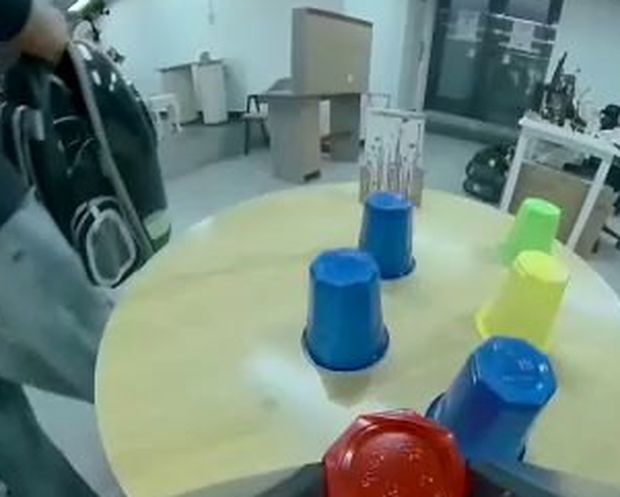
**Which is the more faraway one, the spot at (581, 85) or the spot at (511, 176)?**
spot at (581, 85)

**From where this photo was taken, how far away is the spot at (468, 178) in metres? Digits only.**
2.45

**Determine whether the spot at (182, 201) is positioned at a distance of less than 5 metres from the camera.**
yes

**What is the direct line distance between the spot at (487, 172) and the spot at (468, 178) in metres? Digits only.**
0.21

